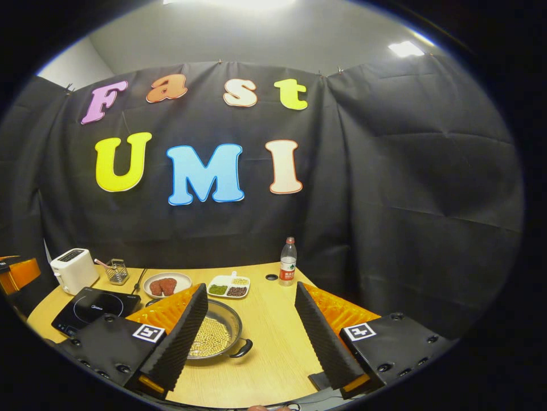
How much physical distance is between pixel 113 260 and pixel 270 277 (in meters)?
0.73

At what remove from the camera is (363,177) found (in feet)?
2.75

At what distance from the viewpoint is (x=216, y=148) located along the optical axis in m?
0.77

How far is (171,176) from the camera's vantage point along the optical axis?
2.332 ft

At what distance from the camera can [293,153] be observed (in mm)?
900

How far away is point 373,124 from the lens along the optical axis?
76.2 cm

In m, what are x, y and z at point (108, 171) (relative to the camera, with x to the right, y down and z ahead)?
(-0.752, -0.190, 0.574)

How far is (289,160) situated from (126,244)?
950 mm

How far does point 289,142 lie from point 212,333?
0.96 meters

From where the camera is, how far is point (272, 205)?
0.89 metres

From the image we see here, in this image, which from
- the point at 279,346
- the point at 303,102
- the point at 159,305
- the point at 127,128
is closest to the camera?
the point at 159,305

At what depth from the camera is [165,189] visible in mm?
708

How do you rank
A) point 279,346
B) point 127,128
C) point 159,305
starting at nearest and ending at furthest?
point 159,305 < point 279,346 < point 127,128

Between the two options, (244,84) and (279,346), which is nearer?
(279,346)

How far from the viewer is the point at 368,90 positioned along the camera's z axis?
729 mm

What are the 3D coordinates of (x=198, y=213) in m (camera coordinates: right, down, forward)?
(-0.337, 0.039, 0.775)

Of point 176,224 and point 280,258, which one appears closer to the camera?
point 176,224

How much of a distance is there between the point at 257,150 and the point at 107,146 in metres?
0.76

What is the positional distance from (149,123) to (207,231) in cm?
66.2

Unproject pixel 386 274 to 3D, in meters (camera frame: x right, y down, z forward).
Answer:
(0.534, 0.352, 0.676)

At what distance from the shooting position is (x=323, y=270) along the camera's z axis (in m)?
0.96

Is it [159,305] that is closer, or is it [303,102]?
[159,305]

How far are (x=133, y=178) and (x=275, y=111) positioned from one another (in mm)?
799
